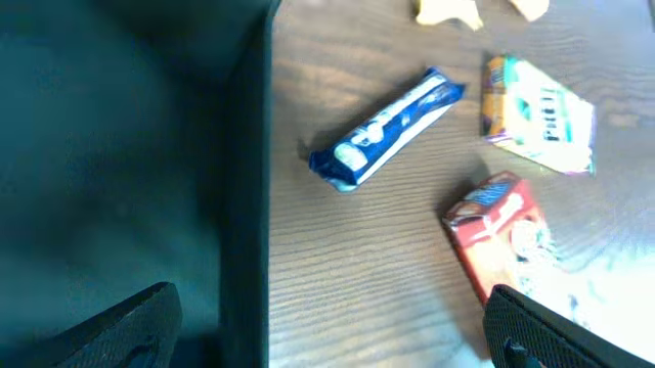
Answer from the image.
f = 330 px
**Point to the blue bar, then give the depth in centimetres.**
x=389, y=129, 21.7 centimeters

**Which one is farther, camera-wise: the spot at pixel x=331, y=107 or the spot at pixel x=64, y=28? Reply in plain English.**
the spot at pixel x=331, y=107

